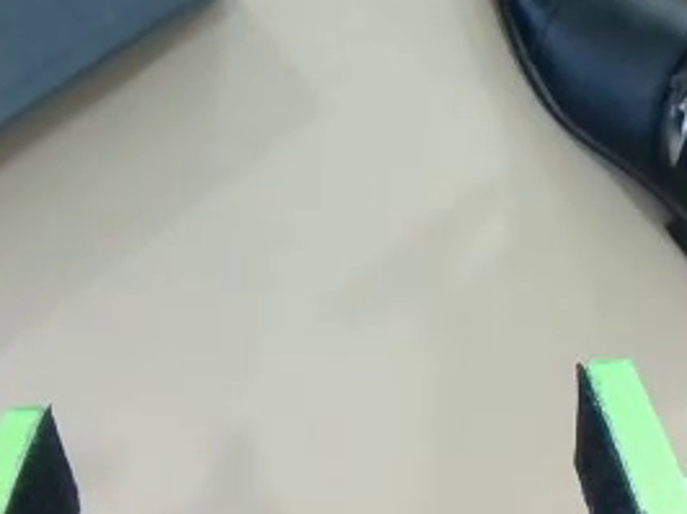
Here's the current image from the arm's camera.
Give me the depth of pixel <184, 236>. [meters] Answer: 0.435
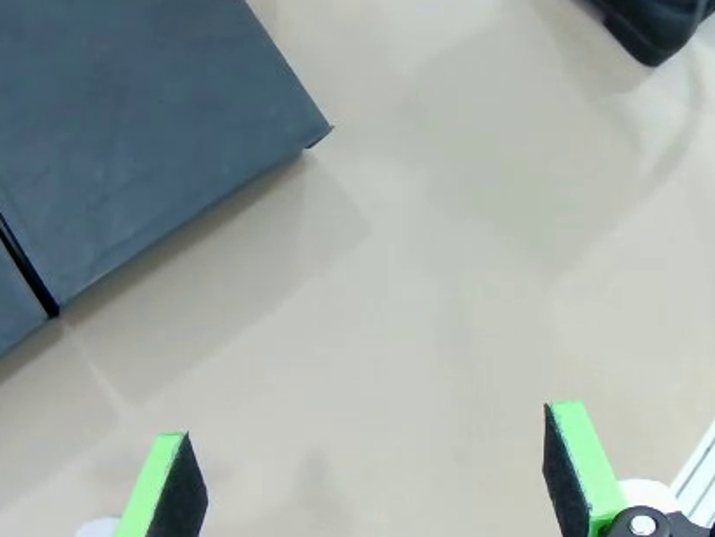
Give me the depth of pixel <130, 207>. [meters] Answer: 0.367
